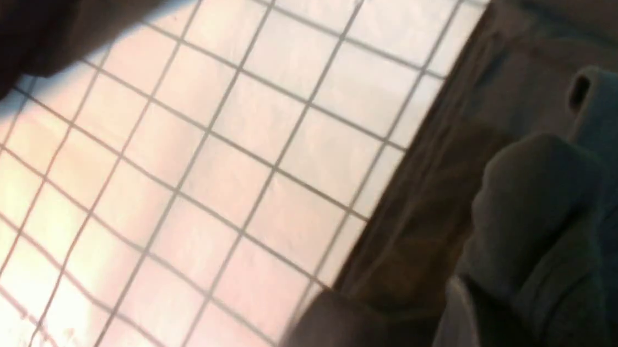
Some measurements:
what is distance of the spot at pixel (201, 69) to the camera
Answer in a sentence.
The spot at pixel (201, 69) sits about 29.9cm away.
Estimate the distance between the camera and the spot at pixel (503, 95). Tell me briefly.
22.6cm.
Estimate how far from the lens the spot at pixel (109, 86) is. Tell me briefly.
About 32.6cm.
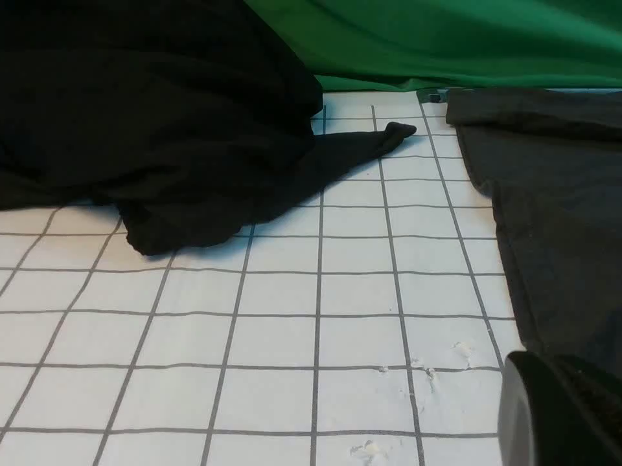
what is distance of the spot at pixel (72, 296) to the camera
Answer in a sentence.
The spot at pixel (72, 296) sits about 35.1cm away.
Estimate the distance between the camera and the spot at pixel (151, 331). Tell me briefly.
32.5cm.
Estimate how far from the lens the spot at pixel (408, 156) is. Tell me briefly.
About 49.0cm.
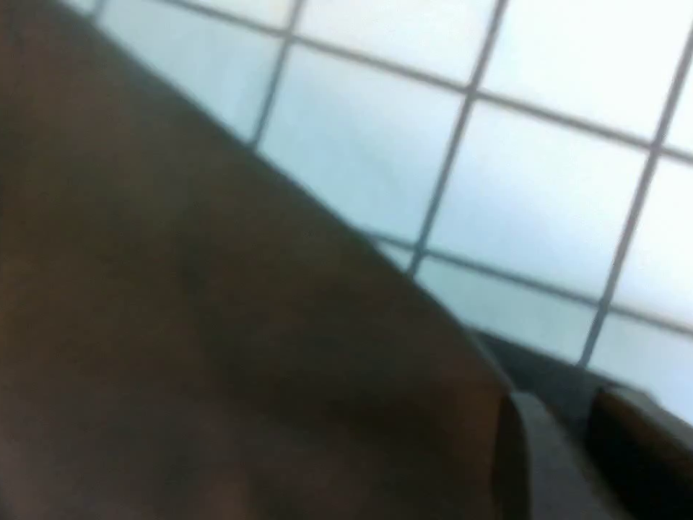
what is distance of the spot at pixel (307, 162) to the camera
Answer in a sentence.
The spot at pixel (307, 162) sits about 15.7cm away.
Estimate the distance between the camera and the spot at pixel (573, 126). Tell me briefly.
15.4cm.
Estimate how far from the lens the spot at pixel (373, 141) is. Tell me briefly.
About 15.7cm.
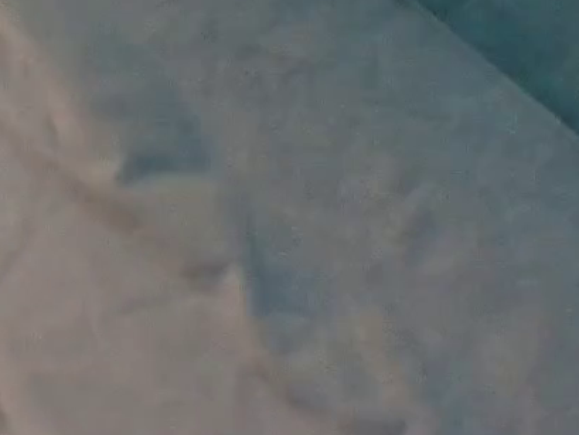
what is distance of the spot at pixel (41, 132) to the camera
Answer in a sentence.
The spot at pixel (41, 132) sits about 40.5cm away.
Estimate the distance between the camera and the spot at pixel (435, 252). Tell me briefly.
36.0cm.
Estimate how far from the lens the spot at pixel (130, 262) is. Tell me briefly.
About 37.8cm.
